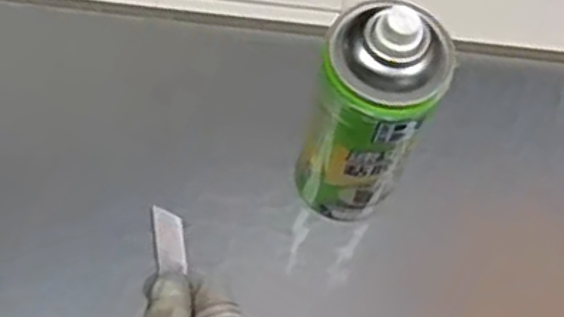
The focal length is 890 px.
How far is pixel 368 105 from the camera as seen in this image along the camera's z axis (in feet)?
1.44

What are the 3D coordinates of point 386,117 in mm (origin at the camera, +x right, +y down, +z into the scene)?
(51, -20, 440)

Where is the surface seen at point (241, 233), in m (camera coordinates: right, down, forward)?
(-0.026, 0.048, 0.574)

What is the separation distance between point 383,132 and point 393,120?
0.074 feet

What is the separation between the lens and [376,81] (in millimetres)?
446

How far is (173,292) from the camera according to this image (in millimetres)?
486

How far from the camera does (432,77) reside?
1.462 ft

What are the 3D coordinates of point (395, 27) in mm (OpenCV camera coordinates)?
(53, -62, 422)

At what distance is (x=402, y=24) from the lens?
1.383ft

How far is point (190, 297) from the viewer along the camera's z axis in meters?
0.49

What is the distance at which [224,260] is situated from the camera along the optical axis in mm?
564

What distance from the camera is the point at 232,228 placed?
573 mm

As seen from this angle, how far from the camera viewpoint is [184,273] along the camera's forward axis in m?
0.51
